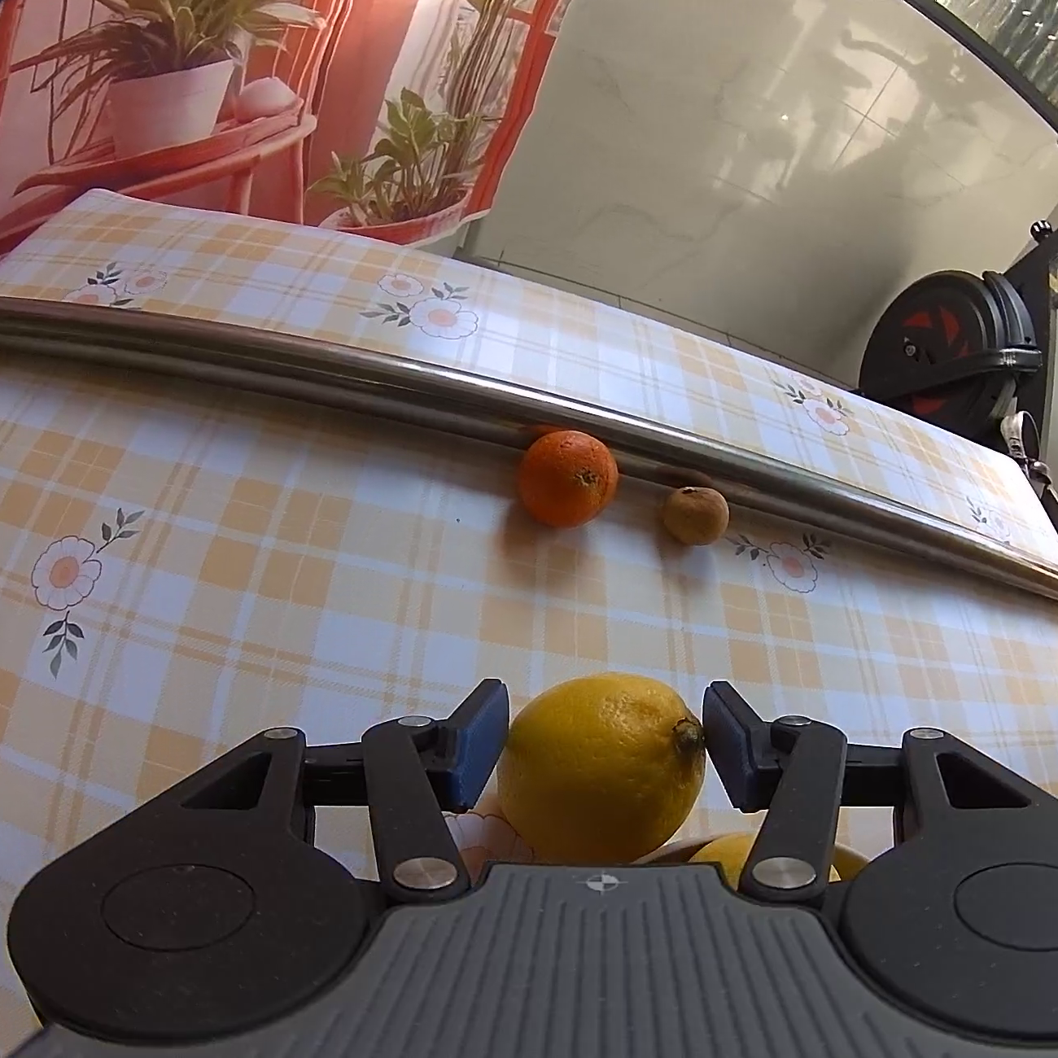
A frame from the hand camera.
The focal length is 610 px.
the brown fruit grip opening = 3.0 cm
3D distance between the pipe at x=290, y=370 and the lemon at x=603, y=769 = 20.1 cm
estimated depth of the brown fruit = 26.1 cm
